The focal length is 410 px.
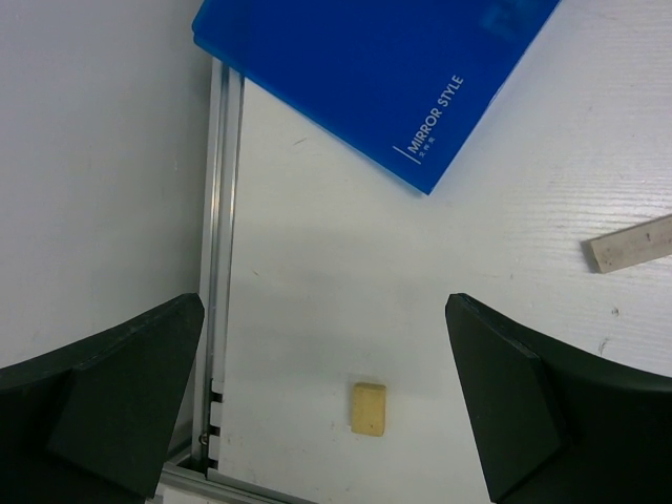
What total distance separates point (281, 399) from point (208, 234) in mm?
157

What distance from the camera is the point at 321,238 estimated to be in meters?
0.30

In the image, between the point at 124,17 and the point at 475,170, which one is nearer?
the point at 475,170

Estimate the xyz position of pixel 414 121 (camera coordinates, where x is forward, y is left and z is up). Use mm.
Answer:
(259, -48, 86)

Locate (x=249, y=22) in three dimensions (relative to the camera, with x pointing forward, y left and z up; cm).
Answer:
(30.8, 6.8, 17.8)

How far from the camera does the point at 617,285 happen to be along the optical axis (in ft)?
0.79

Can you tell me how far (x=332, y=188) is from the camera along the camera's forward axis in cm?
29.4

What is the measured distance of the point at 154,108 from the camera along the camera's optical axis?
1.210 ft

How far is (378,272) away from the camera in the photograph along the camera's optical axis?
285 millimetres

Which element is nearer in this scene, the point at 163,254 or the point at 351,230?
the point at 351,230

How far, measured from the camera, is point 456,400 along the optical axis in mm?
271

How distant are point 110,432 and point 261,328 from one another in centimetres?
22.4

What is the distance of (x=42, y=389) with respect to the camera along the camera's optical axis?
7.1 cm

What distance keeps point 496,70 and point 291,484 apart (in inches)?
12.60

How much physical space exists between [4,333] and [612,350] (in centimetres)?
38.8

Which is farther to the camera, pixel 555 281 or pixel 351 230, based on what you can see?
pixel 351 230

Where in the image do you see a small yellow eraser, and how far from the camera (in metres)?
(368,407), 0.278 metres

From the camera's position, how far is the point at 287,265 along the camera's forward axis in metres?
0.31
